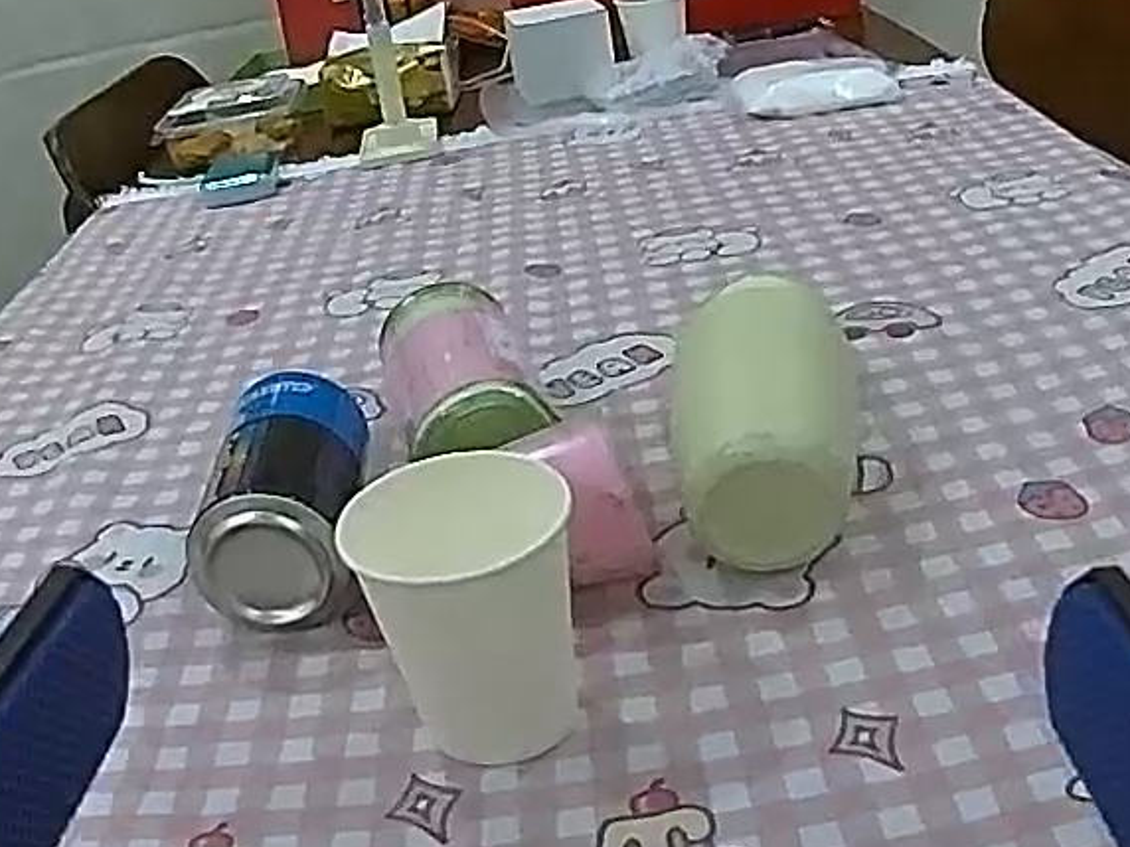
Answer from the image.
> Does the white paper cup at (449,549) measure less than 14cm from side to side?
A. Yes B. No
A
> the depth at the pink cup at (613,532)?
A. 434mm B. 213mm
A
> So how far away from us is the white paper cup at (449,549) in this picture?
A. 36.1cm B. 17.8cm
A
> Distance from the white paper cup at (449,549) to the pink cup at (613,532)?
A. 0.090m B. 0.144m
A
